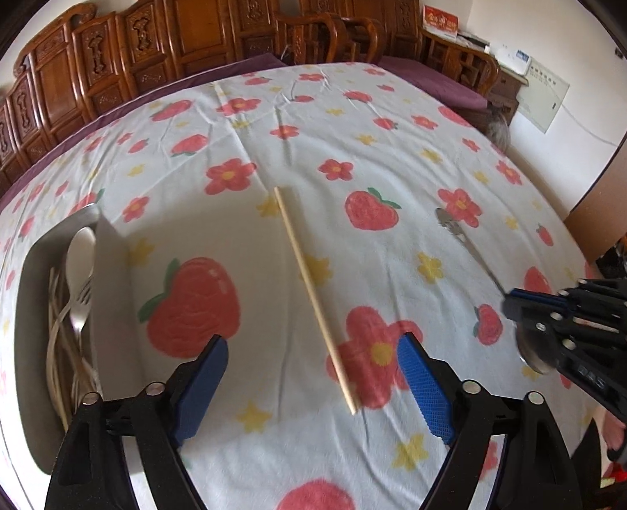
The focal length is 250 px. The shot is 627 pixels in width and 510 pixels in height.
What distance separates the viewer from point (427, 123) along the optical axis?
1.073 ft

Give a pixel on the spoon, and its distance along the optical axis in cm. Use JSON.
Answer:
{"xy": [465, 241], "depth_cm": 20.5}

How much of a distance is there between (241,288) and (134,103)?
99.6cm

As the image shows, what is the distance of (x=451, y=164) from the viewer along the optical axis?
270 millimetres

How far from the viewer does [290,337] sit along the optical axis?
0.513 feet

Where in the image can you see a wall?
[580, 114]

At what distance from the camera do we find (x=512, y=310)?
0.451ft

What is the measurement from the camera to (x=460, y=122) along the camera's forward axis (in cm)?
35.3

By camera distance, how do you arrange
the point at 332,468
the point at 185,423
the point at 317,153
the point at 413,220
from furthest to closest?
the point at 317,153
the point at 413,220
the point at 332,468
the point at 185,423

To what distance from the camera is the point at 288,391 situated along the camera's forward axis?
0.452 ft

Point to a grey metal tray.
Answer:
(30, 360)

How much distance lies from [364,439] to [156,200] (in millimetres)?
275

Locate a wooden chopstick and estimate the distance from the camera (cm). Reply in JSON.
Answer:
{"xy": [314, 294], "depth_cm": 17.0}

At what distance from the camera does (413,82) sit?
2.176 ft

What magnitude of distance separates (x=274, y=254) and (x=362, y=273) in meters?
0.07

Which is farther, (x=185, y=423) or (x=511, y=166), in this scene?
(x=511, y=166)

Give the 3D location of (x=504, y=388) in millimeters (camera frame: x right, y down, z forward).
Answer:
(150, 101, 134)

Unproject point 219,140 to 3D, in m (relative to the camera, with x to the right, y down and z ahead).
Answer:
(-0.114, -0.142, 0.273)

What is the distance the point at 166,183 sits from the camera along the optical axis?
0.23 metres

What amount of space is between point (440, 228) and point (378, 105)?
9.91 inches

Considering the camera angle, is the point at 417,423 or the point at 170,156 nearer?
the point at 417,423
